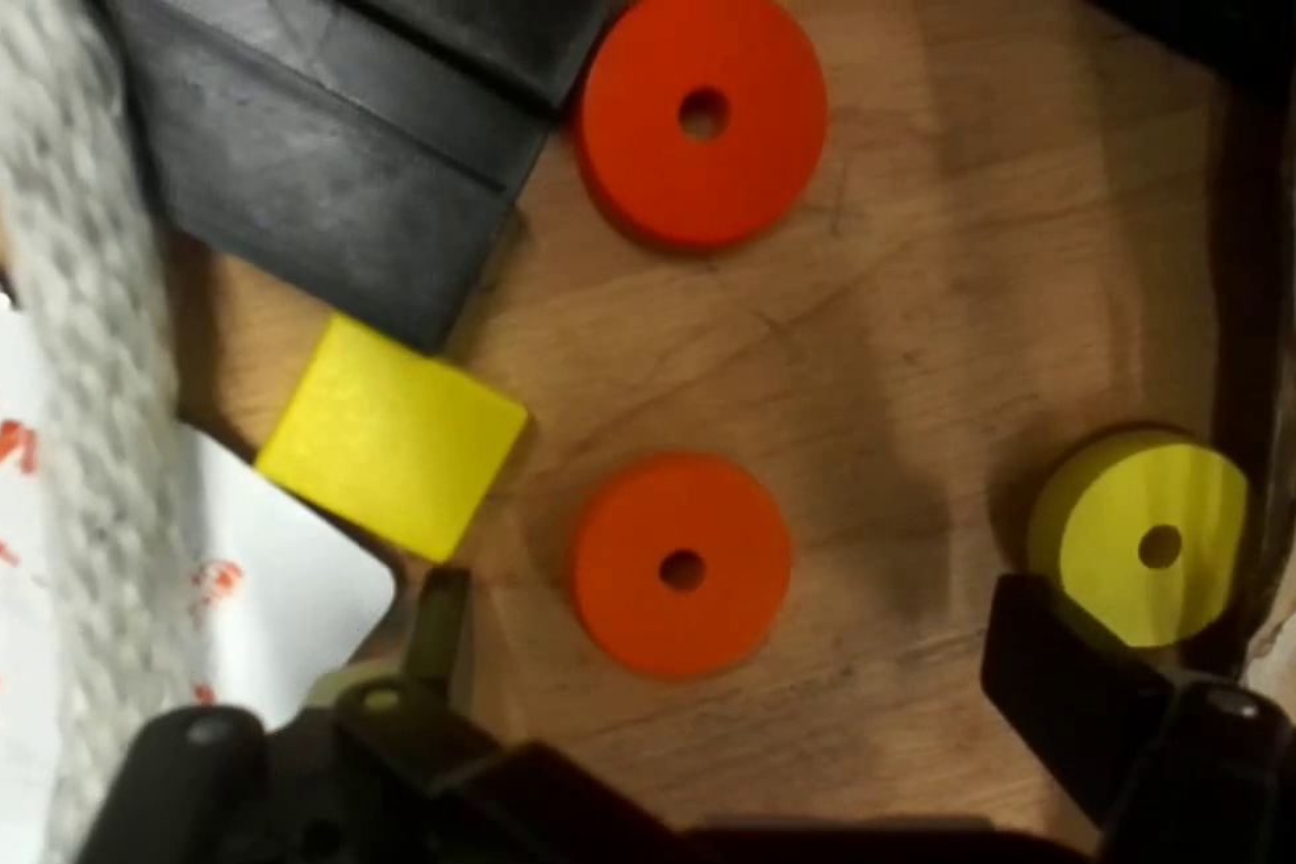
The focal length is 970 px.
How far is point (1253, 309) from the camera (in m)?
0.160
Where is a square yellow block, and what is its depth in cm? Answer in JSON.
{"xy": [394, 438], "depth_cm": 14.1}
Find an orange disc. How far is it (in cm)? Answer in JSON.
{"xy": [680, 541], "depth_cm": 15.0}
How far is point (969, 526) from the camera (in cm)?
16.6
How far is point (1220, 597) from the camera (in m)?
0.161
